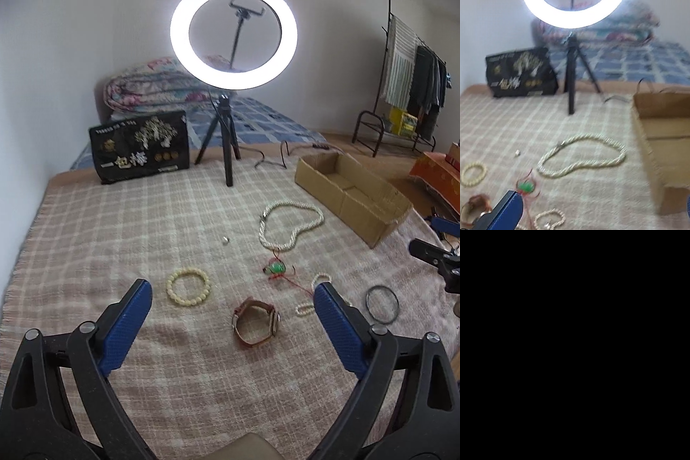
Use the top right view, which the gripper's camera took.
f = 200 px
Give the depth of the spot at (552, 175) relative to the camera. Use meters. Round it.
The depth is 0.31 meters.
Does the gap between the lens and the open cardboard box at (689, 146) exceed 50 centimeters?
nope
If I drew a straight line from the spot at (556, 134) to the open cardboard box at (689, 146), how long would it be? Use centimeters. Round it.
The distance is about 27 centimeters.
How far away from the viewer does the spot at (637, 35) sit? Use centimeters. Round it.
I'd estimate 108 centimeters.
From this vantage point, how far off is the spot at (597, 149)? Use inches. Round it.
About 14 inches.
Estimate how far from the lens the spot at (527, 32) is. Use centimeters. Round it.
Depth: 113 centimeters.
